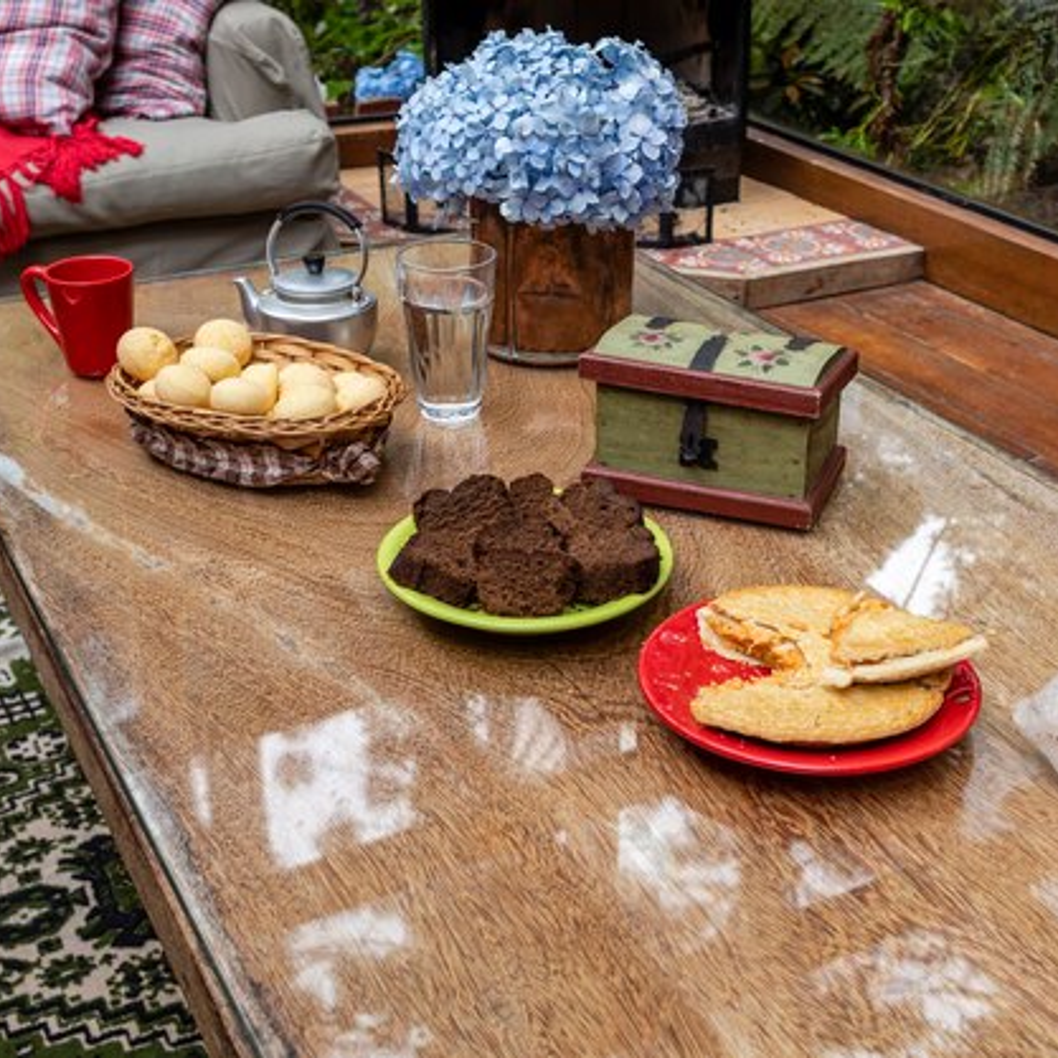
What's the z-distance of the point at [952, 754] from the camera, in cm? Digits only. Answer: 143.6
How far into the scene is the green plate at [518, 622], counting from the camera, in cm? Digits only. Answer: 150.6
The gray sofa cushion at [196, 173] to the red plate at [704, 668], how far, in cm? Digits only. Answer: 147.6
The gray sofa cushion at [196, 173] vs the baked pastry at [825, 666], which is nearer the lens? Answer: baked pastry
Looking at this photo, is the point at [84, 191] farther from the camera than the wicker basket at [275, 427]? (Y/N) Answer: Y.
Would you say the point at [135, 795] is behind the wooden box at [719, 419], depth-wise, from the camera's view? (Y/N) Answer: N.
